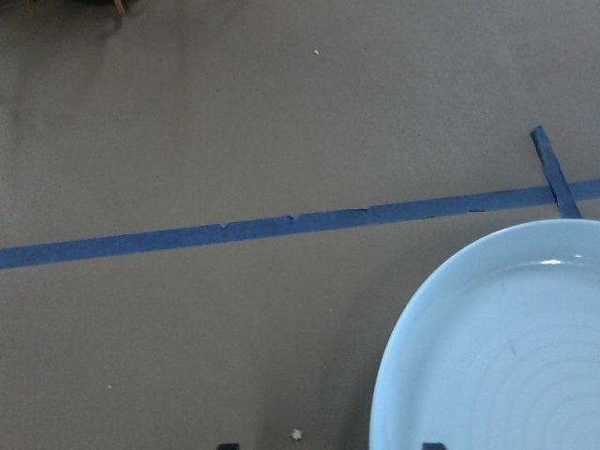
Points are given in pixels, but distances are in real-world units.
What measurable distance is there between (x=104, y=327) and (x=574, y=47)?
0.296 m

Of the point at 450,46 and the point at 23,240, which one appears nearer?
the point at 23,240

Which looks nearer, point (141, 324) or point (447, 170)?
point (141, 324)

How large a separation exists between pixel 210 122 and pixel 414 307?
0.447 feet

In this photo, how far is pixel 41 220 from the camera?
200 mm

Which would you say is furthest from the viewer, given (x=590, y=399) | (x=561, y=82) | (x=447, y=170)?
(x=561, y=82)

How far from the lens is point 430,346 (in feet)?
0.581

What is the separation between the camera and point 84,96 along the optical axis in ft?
0.751

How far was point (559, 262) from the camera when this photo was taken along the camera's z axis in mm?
193

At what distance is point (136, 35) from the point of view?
0.811 feet

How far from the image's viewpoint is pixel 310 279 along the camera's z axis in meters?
0.194

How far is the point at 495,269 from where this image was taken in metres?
0.189

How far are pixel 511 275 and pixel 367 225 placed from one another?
0.066 meters

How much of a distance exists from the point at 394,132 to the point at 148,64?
13.9 centimetres

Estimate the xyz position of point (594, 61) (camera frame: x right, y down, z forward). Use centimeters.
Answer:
(17.3, -9.8, 25.4)

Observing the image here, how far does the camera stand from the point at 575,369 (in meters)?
0.179

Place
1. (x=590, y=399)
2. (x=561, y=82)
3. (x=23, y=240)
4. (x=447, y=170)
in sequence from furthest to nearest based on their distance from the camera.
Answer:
1. (x=561, y=82)
2. (x=447, y=170)
3. (x=23, y=240)
4. (x=590, y=399)

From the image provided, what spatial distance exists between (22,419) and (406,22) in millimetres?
276

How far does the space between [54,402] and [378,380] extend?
126 millimetres

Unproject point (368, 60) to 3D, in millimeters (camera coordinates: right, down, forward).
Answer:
(39, -95, 247)

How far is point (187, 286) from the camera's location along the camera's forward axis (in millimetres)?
190

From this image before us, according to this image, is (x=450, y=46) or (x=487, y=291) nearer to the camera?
(x=487, y=291)

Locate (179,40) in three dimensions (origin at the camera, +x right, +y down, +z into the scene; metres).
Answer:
(-0.068, -0.106, 0.247)
